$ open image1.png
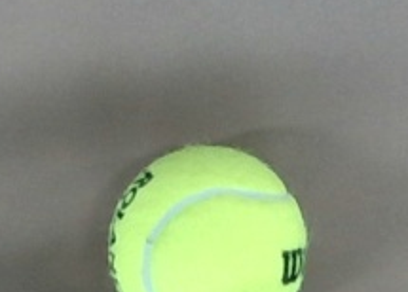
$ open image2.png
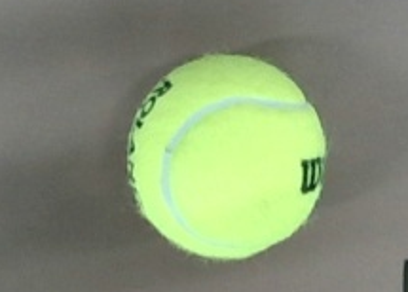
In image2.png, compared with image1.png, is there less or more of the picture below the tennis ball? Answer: more
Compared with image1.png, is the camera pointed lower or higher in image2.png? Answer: lower
